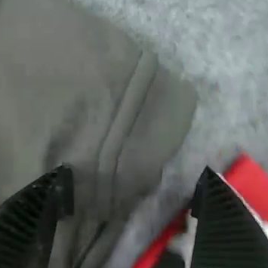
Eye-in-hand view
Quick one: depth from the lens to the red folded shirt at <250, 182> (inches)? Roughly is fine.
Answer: The depth is 6 inches.
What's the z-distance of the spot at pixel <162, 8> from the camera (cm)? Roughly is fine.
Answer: Close to 14 centimetres.
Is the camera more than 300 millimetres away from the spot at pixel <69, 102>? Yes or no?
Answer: No.
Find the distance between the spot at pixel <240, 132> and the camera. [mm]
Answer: I'd say 159 millimetres.
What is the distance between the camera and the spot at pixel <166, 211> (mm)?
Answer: It's roughly 166 millimetres from the lens.
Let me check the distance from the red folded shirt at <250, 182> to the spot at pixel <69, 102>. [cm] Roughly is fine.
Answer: I get 9 centimetres.
